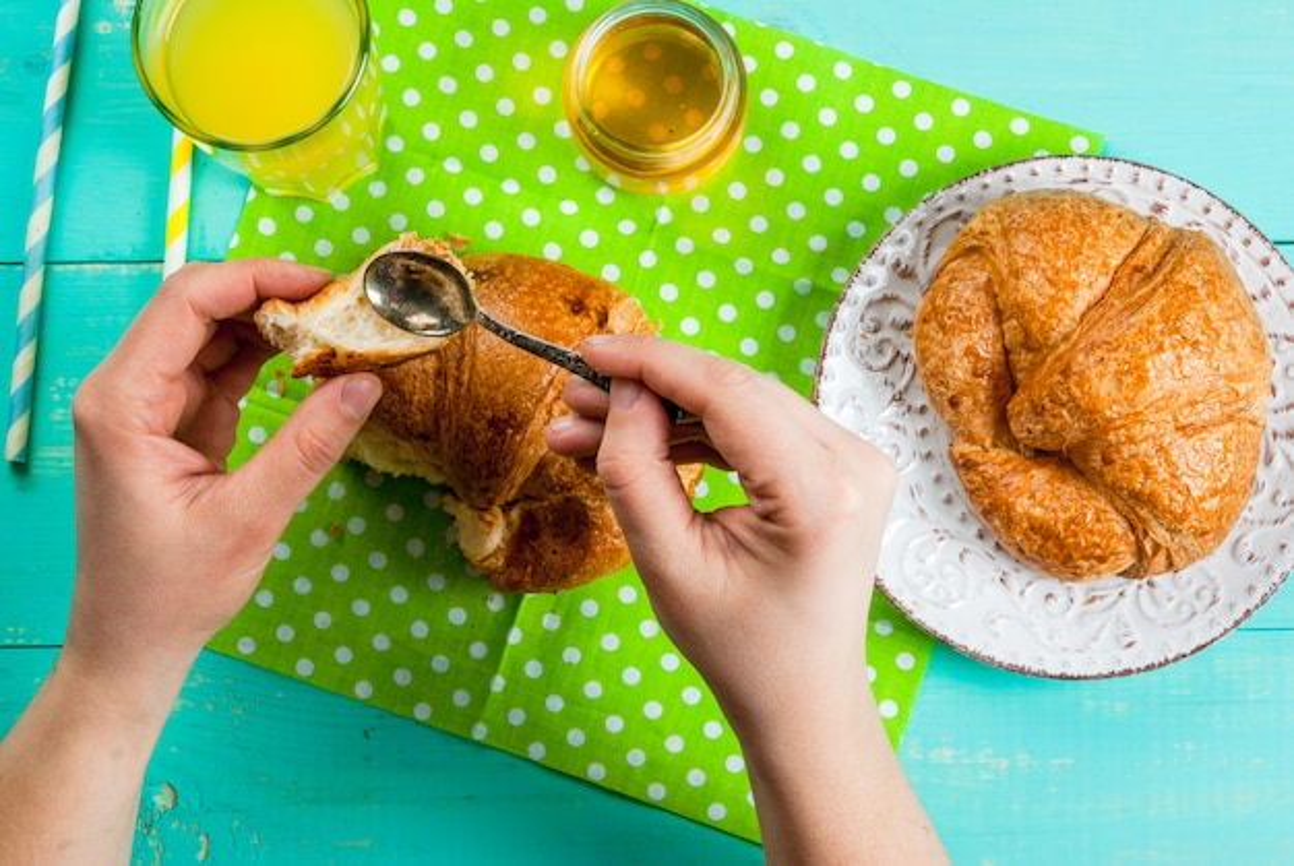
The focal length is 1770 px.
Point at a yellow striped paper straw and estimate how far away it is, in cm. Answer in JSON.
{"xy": [178, 203], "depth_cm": 62.1}
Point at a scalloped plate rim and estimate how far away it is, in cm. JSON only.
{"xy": [834, 337], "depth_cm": 59.7}
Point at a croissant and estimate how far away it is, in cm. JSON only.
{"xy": [480, 410], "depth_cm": 56.5}
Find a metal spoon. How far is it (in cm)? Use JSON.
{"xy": [455, 308], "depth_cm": 53.1}
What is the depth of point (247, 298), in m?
0.543
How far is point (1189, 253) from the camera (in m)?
0.561
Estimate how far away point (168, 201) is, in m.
0.625
